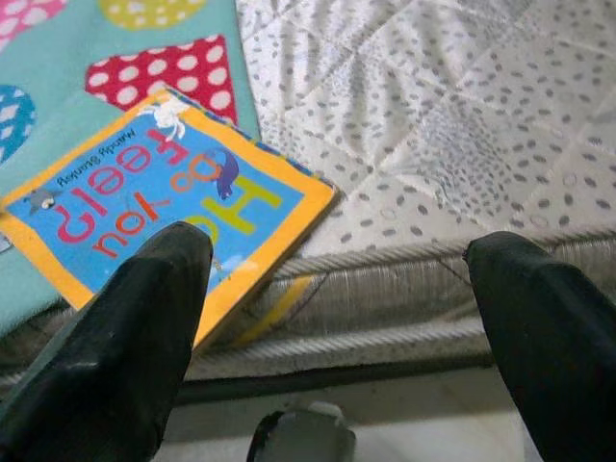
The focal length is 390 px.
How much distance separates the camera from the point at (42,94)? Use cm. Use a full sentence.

In camera coordinates, the point at (42,94) has a depth of 37.3 cm.

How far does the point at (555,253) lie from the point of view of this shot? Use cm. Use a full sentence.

The z-distance from the camera to the point at (555,253) is 25.2 cm.

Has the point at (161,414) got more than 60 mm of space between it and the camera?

yes

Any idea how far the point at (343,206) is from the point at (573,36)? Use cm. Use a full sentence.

From the point at (343,206) to the point at (573,36) it is 26.2 cm.

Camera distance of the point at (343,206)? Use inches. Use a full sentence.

Along the camera's viewing axis, the point at (343,206) is 11.2 in out.

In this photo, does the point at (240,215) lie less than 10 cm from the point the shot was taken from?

no

